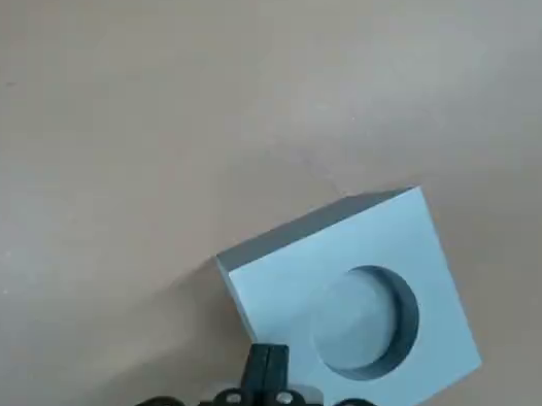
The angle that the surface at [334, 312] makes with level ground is 3 degrees.
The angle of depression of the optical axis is 80 degrees.
